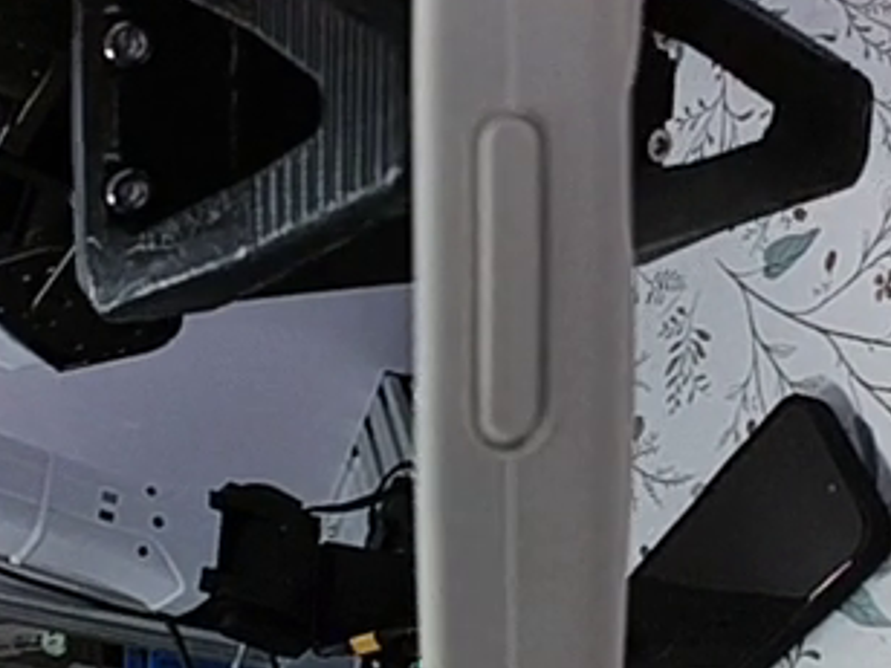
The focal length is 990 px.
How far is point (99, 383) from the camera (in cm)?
70.2
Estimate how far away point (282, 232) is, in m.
0.108
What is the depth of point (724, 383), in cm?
39.9
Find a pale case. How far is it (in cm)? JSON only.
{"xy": [516, 258], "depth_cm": 5.4}
